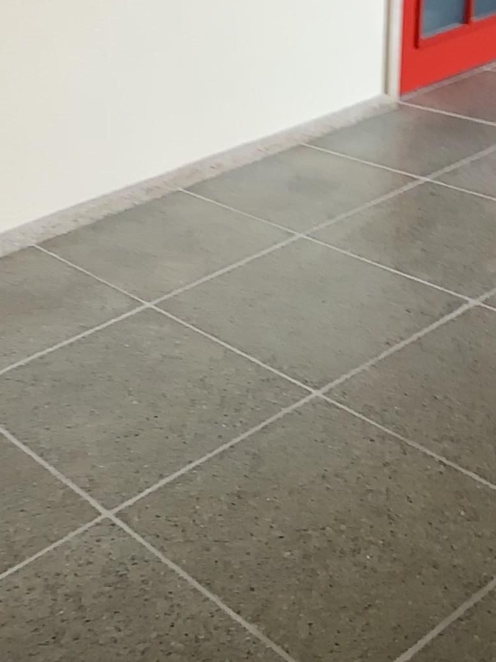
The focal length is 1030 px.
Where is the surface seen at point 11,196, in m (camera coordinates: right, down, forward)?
(-0.81, -0.46, 3.46)

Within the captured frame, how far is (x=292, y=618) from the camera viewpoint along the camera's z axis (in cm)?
202

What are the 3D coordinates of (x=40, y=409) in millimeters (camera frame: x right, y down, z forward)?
(-534, 204, 2645)

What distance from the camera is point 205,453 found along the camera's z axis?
2.48 m

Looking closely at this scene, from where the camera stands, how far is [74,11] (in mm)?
3387

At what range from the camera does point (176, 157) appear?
3.94m

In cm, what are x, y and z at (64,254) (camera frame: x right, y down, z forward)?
(-62, -26, 345)

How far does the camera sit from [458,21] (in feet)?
16.1

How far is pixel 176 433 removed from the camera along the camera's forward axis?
8.35ft

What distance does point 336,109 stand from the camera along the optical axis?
14.6 feet

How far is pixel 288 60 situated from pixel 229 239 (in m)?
1.07

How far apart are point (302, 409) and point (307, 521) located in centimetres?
42

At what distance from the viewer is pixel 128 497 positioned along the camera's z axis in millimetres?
2343

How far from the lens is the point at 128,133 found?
3741mm
